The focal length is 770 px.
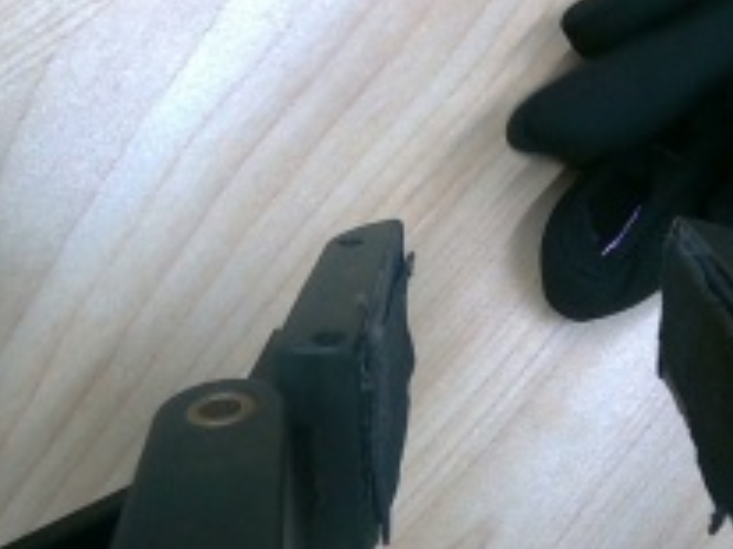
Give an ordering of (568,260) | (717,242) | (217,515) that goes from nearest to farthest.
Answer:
(217,515)
(717,242)
(568,260)

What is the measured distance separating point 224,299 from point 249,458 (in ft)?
0.323

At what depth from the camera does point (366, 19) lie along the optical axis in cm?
17.7

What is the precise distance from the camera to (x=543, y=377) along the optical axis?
0.166 m

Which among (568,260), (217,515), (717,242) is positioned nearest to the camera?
(217,515)

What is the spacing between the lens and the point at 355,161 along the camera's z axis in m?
0.172

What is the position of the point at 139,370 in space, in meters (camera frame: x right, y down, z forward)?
(-0.045, 0.020, 0.164)

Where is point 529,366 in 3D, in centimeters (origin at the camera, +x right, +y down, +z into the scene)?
(3.6, 2.0, 16.6)

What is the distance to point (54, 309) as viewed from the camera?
0.166 m

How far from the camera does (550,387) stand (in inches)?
6.53

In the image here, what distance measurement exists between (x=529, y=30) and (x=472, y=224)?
49mm

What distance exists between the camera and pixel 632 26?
0.168m

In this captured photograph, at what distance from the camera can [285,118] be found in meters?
0.173

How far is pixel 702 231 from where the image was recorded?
0.100 metres

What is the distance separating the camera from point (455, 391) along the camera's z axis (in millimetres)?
165

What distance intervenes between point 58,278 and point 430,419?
3.19 inches

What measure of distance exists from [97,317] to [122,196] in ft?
0.083

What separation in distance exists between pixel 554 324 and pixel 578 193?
0.030 metres

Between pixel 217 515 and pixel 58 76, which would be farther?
pixel 58 76

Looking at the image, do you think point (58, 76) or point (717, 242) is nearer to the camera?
point (717, 242)

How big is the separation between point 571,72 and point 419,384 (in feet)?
0.255

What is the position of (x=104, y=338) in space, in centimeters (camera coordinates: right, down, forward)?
(-5.2, 1.3, 16.5)
